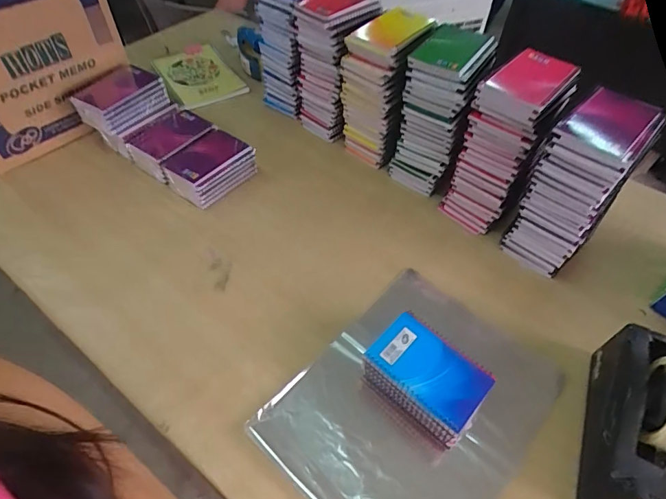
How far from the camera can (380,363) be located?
501 mm

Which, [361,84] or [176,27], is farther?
[176,27]

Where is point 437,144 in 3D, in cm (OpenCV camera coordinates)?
(17.4, -17.6, 70.4)

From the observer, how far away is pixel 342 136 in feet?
2.84

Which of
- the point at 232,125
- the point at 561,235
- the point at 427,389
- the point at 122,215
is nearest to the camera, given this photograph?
the point at 427,389

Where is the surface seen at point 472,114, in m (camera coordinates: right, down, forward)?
(0.209, -0.201, 0.627)

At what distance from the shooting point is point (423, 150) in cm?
72.7

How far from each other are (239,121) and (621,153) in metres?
0.77

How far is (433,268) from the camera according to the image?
66.3cm

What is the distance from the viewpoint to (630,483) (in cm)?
40.6

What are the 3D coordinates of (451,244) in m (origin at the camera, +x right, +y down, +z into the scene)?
(0.194, -0.008, 0.690)

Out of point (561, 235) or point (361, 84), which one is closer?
point (561, 235)

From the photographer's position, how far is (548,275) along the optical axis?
2.210 ft

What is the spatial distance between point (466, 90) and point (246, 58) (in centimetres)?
65.0

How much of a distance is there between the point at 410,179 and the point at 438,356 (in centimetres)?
38.3

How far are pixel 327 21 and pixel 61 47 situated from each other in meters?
0.46

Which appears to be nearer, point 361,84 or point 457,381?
point 457,381

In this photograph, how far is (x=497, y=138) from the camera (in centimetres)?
61.9

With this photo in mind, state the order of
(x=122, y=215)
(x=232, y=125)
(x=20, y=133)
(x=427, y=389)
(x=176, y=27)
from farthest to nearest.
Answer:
(x=176, y=27) > (x=232, y=125) > (x=20, y=133) > (x=122, y=215) > (x=427, y=389)

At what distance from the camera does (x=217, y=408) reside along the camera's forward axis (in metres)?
0.52

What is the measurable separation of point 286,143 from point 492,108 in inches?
17.70

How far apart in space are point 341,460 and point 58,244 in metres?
0.55

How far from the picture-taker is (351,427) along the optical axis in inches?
20.19
